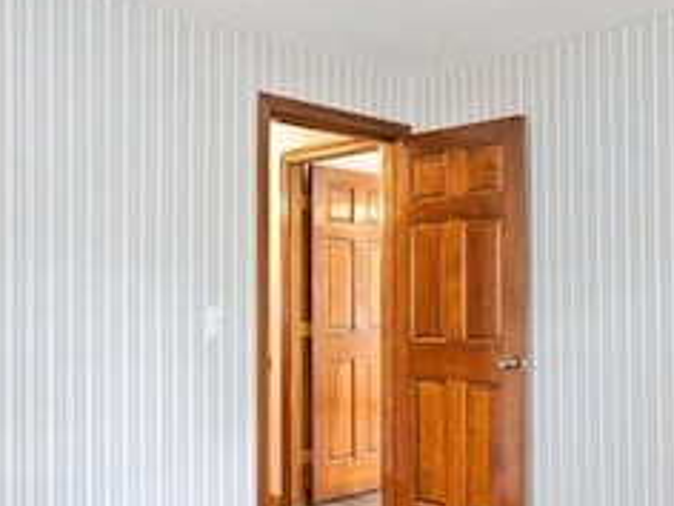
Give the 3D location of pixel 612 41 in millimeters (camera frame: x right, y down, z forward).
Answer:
(1146, -871, 3710)

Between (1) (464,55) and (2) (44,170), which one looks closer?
(2) (44,170)

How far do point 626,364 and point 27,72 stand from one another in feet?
8.08

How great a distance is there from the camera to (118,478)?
137 inches

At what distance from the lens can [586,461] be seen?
3.73 metres

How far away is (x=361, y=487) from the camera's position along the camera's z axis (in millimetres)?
5684

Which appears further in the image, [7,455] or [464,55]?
[464,55]

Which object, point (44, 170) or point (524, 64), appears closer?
point (44, 170)

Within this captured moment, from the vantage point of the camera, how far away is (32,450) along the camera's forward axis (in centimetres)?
326

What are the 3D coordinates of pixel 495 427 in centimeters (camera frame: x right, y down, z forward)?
(72, 78, 400)

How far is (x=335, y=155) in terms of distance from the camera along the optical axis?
198 inches

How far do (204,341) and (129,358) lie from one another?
0.33 metres

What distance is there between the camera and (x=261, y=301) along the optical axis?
3.99m

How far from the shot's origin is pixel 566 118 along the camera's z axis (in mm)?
3891

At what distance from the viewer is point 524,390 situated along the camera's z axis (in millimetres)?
3942

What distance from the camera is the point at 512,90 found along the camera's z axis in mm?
4129

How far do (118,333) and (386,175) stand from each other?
165cm

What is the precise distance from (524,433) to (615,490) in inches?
19.0

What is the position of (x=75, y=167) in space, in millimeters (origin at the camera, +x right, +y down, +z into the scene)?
(-898, -294, 3429)

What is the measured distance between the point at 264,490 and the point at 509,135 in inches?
72.6

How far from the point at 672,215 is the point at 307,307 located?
246 centimetres
